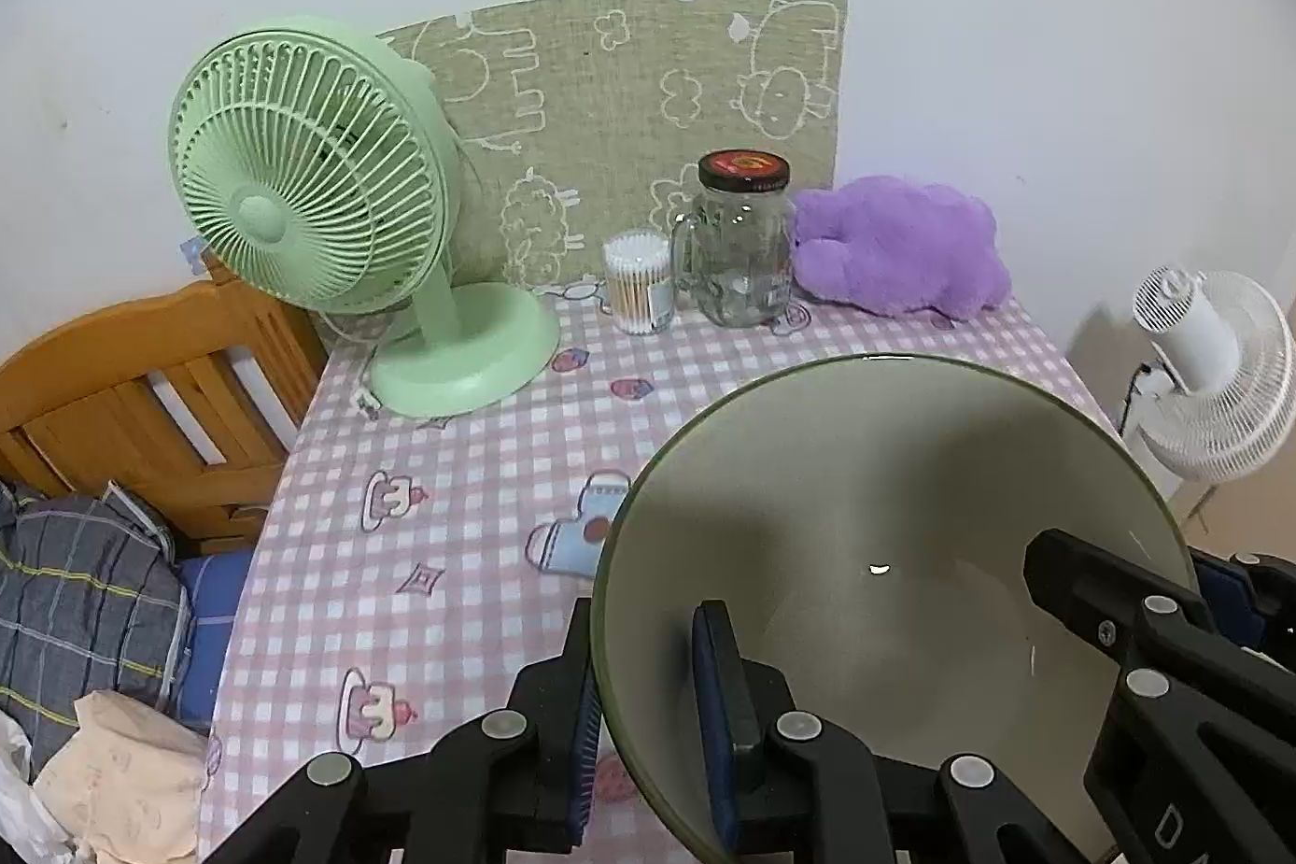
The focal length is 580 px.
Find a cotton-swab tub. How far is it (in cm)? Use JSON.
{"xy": [638, 281], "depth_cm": 44.4}
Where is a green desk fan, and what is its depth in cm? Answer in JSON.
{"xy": [332, 253], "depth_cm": 27.9}
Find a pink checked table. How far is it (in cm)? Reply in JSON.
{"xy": [454, 543], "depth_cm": 35.5}
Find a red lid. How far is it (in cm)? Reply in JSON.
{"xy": [744, 173], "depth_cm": 38.3}
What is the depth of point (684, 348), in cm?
46.6
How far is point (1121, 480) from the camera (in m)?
0.10
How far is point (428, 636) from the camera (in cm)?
31.4
